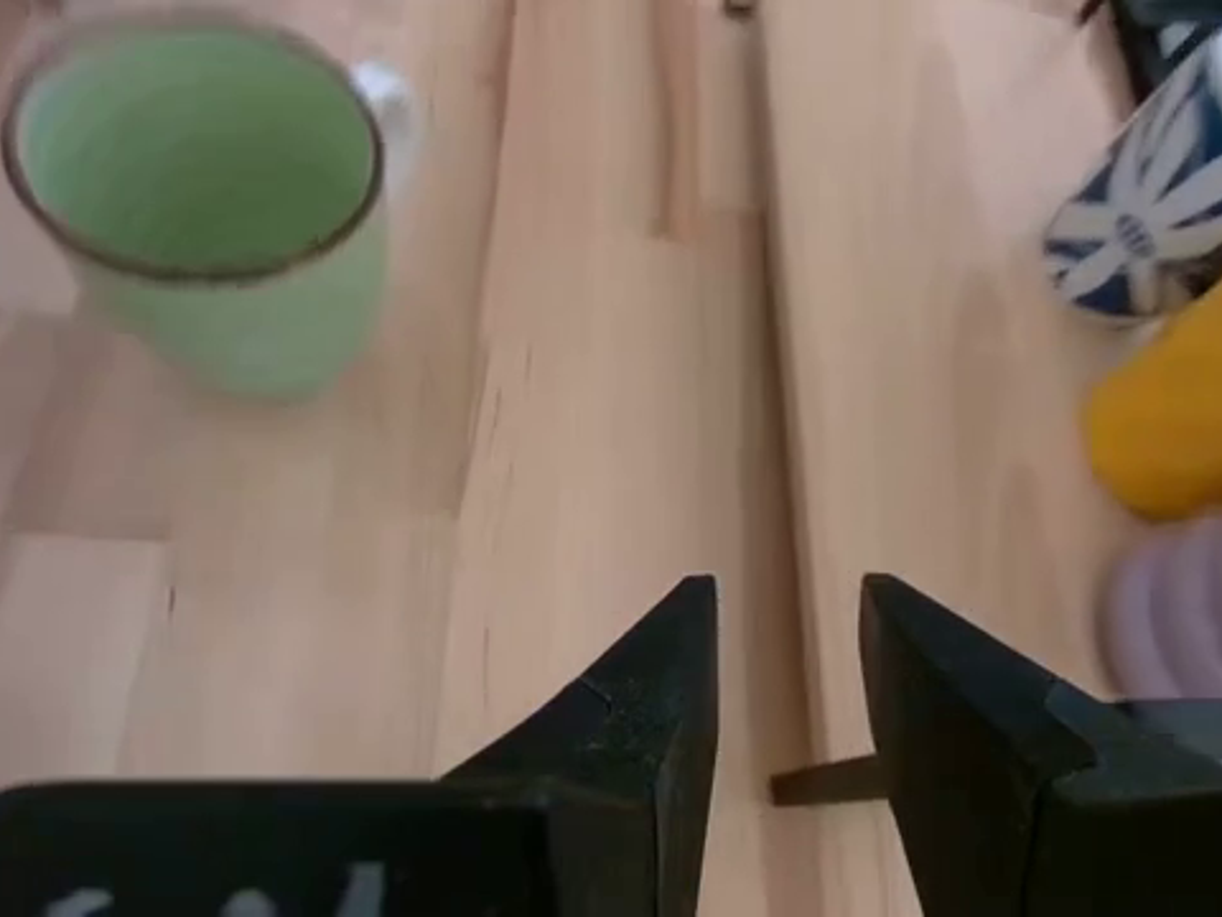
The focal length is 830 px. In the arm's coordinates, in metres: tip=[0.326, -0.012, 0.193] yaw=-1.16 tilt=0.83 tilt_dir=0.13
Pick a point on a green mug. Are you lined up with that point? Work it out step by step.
Green mug: at (207, 151)
Going straight down, the gripper lands at: (574, 753)
Error right in the image ≈ -0.136 m
Error up in the image ≈ 0.164 m
Image right, in the arm's axes = (cos(yaw), sin(yaw)) = (cos(-1.16), sin(-1.16)) = (0.399, -0.917)
Image up, in the arm's axes = (-sin(yaw), cos(yaw)) = (0.917, 0.399)
Move = error right * image right + error up * image up = -0.136 * (0.399, -0.917) + 0.164 * (0.917, 0.399) = (0.096, 0.190) m
Goal = tip + move = (0.326, -0.012) + (0.096, 0.190) = (0.422, 0.178) m
Length of the move = sqrt(0.096^2 + 0.190^2) = 0.213 m
Lined up (within 0.02 m)? 0.213 >= 0.02, so no
